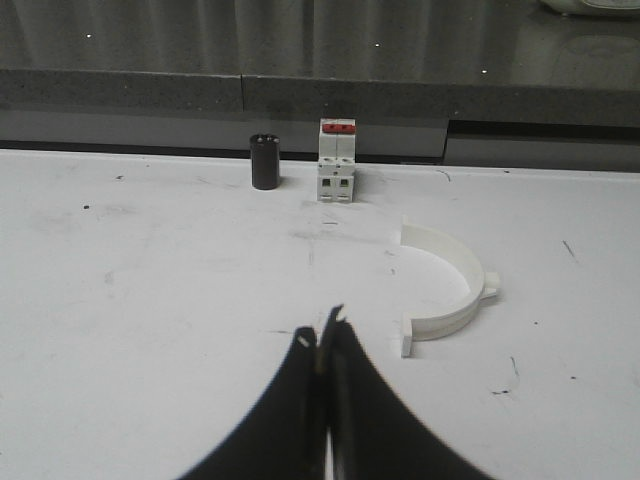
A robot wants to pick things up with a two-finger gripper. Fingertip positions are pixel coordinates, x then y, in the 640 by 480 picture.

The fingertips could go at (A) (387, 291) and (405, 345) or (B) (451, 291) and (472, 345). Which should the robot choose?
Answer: B

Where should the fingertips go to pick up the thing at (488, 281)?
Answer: [[455, 286], [512, 293]]

